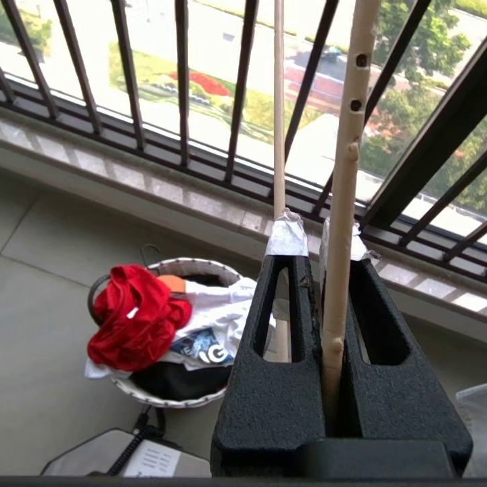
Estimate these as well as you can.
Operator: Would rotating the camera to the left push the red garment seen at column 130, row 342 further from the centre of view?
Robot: No
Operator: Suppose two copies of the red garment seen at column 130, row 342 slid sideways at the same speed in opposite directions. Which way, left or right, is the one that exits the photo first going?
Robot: Left
